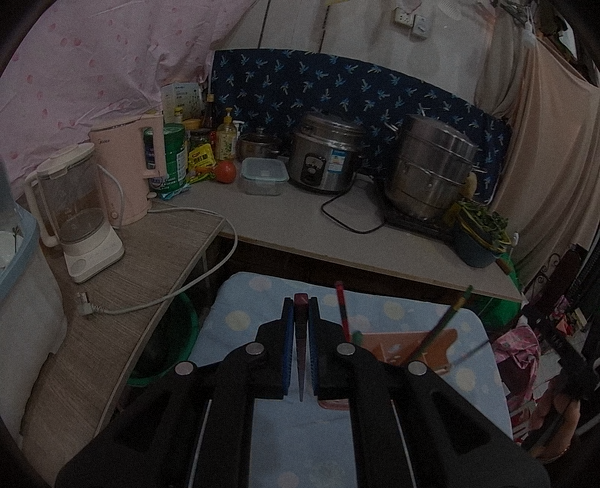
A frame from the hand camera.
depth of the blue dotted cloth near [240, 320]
0.406 meters
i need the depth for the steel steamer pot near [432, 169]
0.585 meters
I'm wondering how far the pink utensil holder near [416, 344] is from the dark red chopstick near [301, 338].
0.248 meters
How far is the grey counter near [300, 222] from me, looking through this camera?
0.629 meters
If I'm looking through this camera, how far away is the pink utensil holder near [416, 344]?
0.279 meters
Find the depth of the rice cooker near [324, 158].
0.694 meters
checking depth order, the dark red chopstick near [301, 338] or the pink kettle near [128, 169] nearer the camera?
the dark red chopstick
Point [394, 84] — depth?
0.726 meters
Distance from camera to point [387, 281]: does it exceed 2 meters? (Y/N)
N
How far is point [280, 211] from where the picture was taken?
0.657 meters
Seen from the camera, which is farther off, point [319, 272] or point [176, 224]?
point [319, 272]
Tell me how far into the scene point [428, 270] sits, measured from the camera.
0.572 meters
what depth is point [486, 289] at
0.556 meters
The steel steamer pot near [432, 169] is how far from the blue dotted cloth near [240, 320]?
0.647 meters
